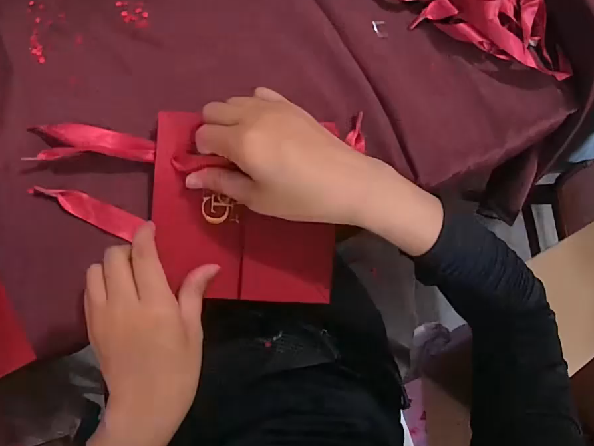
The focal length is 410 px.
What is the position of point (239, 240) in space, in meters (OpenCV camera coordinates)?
(-0.043, 0.013, 0.303)

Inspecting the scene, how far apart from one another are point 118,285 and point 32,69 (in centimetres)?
20.9

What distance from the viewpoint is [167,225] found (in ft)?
0.944

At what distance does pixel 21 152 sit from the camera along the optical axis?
0.273 meters

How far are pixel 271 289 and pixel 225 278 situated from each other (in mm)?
36

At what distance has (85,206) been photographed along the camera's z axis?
0.281 m

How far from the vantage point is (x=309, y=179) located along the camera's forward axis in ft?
0.809

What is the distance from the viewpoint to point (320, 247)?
0.317m

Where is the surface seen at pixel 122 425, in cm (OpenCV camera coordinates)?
(-11.2, 13.9, 23.5)

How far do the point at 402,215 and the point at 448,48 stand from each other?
0.654 ft

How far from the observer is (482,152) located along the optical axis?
356mm

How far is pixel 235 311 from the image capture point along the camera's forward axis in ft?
1.273

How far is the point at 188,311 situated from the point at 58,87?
21.1 cm

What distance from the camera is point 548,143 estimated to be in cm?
48.0

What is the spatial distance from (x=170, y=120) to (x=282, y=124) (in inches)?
3.47

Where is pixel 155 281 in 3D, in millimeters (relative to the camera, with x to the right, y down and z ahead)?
(-87, 36, 241)

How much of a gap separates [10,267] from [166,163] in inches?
5.96

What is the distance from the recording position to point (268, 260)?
30.8 cm
